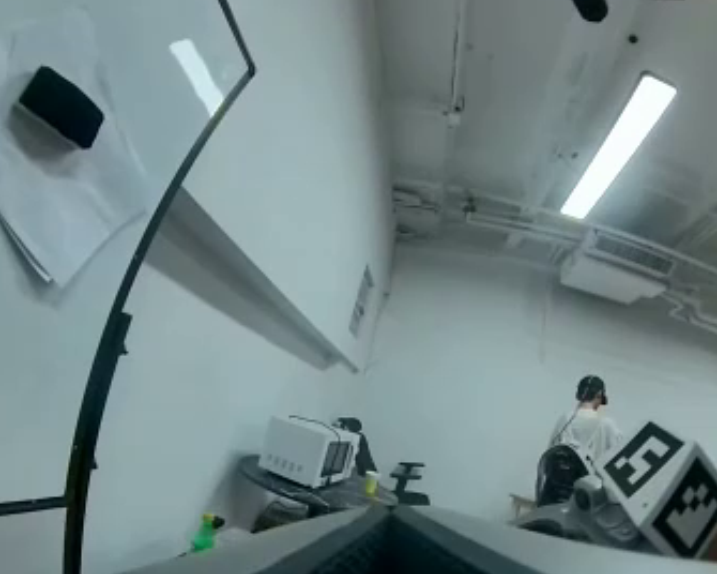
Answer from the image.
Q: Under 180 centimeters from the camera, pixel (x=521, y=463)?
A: nope
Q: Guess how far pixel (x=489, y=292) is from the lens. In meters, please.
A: 3.263
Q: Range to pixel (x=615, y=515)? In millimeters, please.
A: 147
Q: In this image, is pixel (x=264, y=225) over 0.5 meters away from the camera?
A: yep
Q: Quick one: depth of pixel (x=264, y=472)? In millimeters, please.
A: 1252
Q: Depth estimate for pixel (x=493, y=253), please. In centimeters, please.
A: 341.7
